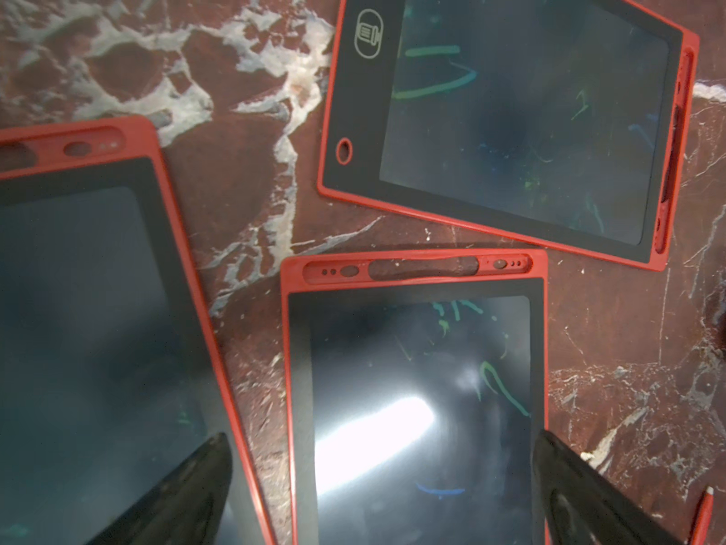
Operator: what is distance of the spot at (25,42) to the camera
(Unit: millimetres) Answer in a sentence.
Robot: The spot at (25,42) sits about 122 mm away.
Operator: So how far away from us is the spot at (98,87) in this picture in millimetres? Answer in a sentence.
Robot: The depth is 127 mm.
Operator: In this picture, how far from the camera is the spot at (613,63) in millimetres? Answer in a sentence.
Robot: That's 172 mm.
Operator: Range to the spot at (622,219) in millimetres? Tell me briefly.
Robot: Around 177 mm.
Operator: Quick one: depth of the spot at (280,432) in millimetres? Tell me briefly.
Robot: Approximately 146 mm.
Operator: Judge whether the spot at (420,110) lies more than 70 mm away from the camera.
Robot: Yes
